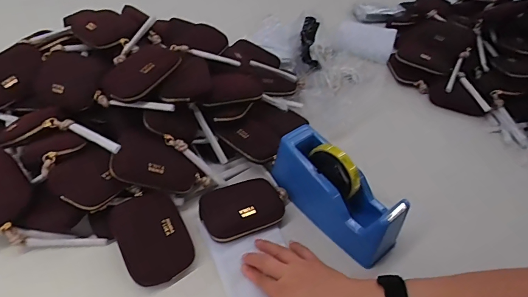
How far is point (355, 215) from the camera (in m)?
0.476
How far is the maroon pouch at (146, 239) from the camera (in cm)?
47.0
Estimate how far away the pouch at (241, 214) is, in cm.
51.7
